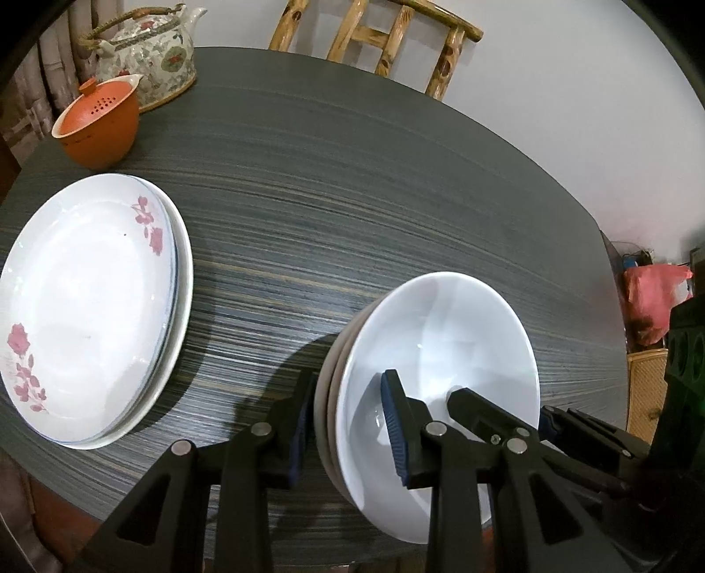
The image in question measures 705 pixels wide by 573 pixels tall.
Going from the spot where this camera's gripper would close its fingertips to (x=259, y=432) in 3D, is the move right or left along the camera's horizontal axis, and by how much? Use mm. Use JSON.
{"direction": "left", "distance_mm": 27}

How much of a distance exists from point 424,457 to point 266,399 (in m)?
0.113

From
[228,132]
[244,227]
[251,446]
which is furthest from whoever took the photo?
[228,132]

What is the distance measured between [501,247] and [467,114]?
498 millimetres

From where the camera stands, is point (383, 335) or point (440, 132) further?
point (440, 132)

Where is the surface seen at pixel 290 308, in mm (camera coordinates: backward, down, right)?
(-175, 3, -38)

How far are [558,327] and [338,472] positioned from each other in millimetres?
344

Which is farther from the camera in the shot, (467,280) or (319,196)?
(319,196)

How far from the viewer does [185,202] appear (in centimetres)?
17.0

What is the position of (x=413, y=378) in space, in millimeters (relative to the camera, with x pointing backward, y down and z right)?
(-137, 40, 35)

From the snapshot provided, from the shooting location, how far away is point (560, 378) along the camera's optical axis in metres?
0.250

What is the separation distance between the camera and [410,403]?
3.66 inches

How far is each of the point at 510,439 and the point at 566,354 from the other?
0.315 metres

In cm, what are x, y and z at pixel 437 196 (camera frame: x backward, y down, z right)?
(-25.6, -11.2, 9.3)

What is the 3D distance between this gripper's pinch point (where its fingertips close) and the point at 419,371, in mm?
39

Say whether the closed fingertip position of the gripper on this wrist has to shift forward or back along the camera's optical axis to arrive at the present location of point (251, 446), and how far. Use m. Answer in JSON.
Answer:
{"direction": "back", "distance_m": 0.063}

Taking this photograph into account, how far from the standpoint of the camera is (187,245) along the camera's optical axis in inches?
5.16

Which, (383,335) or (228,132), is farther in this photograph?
(228,132)

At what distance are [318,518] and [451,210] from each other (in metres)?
0.297

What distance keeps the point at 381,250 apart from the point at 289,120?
0.170m

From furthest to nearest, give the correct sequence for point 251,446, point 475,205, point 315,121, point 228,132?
1. point 475,205
2. point 315,121
3. point 228,132
4. point 251,446

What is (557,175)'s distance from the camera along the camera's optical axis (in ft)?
1.907

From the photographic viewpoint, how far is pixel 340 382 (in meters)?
0.079

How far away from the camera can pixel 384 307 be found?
96 mm

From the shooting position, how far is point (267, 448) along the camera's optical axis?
70 mm

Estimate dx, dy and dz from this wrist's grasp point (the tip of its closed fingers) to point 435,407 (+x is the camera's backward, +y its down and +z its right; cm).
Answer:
(-0.9, 2.4, 4.9)

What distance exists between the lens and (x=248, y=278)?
172mm
